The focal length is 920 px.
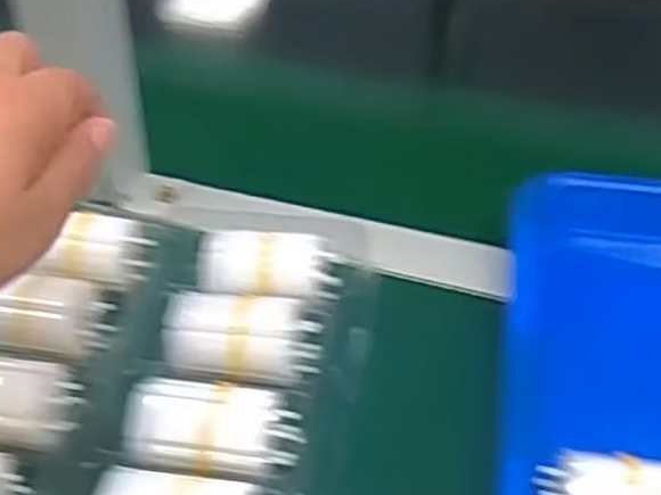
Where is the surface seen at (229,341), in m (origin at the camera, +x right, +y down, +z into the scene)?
(-0.046, 0.043, 0.404)

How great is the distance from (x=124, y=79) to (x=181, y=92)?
1.182 meters

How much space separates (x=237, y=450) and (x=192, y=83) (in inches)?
54.71

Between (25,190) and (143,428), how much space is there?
0.367ft

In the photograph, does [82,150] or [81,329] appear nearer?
[82,150]

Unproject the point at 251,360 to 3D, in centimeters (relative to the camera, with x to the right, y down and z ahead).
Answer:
(-3.6, 5.1, 40.2)

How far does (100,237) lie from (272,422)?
15.1 cm

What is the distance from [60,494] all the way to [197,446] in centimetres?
6.3

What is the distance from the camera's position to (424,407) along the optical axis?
0.479 metres

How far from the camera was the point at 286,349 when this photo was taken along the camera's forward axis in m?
0.409

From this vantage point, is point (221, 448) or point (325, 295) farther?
point (325, 295)

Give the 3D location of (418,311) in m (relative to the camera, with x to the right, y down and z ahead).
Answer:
(0.045, 0.035, 0.488)

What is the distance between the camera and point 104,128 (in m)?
0.355

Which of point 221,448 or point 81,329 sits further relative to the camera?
point 81,329

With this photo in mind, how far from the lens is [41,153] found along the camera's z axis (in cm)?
31.0

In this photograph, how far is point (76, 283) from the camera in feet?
1.422

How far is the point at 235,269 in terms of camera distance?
17.49 inches

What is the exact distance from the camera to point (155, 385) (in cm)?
36.5

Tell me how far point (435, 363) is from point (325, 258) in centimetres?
8.6

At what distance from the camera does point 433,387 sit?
48.2cm

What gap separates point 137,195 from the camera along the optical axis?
1.790ft
